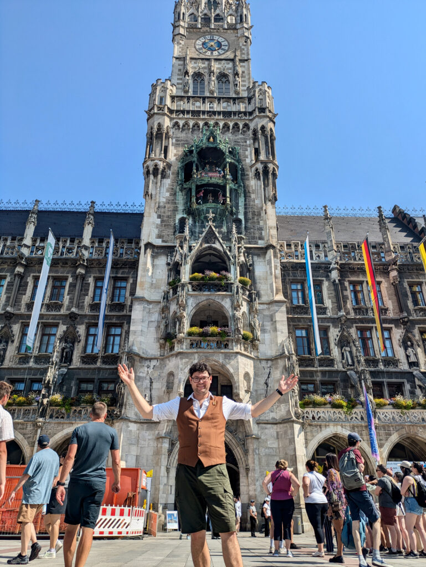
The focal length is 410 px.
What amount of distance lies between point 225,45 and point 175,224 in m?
21.2

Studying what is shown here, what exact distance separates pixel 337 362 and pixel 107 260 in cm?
1615

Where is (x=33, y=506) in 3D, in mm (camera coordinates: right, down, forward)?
(-2848, 3546, 6477)

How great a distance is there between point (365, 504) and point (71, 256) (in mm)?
26469

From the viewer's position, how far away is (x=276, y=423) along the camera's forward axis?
2159cm

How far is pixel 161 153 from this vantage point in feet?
99.0

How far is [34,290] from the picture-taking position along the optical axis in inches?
1100

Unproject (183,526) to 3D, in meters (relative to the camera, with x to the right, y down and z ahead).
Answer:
(-0.28, 2.27, 3.80)

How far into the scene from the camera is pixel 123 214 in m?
36.5

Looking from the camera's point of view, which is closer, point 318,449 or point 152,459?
point 152,459

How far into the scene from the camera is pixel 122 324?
26672mm

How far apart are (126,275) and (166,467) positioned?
1331cm

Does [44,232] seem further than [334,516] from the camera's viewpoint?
Yes

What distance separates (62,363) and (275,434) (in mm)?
13302

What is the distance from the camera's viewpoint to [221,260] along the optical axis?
27.0 metres

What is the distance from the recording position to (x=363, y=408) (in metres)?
22.9

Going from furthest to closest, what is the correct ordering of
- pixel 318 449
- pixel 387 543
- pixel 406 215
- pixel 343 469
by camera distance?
pixel 406 215 > pixel 318 449 > pixel 387 543 > pixel 343 469

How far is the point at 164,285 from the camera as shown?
1017 inches

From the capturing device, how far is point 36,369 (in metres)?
24.8

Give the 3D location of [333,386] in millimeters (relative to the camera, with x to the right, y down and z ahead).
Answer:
(7344, 6312, 24938)

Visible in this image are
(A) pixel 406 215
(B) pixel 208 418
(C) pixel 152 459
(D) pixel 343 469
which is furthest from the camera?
(A) pixel 406 215

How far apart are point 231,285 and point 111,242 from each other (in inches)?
334

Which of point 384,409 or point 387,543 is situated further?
point 384,409
